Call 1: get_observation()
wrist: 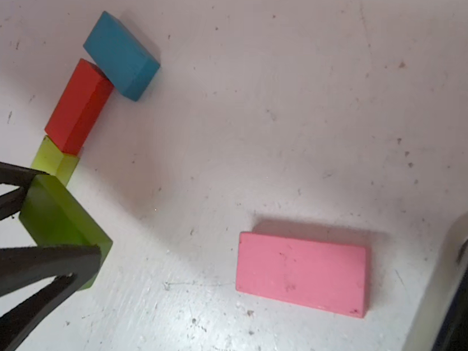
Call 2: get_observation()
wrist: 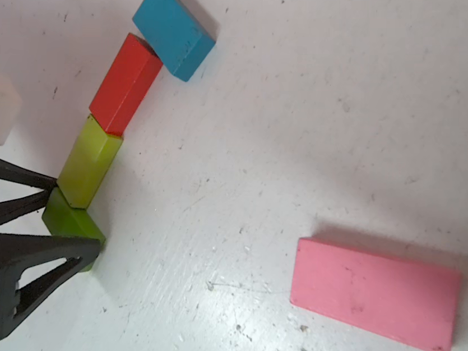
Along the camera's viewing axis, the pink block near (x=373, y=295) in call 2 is 6.0 inches out.
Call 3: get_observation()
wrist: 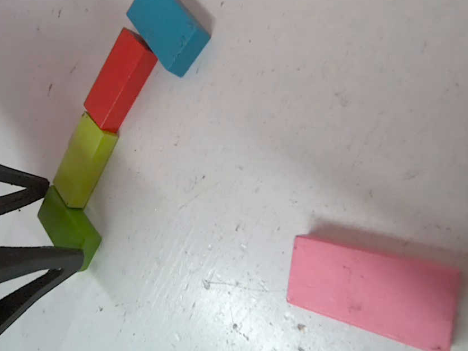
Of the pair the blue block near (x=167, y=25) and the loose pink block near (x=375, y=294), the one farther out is the blue block.
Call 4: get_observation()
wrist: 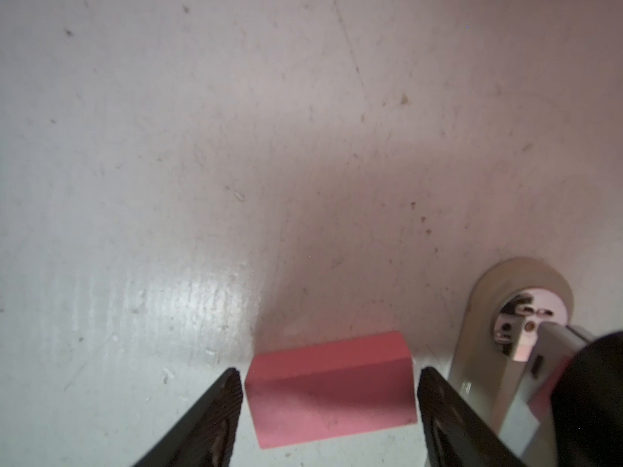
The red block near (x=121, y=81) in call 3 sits 9.9 inches from the camera.
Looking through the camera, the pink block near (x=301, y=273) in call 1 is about 7.0 inches away.
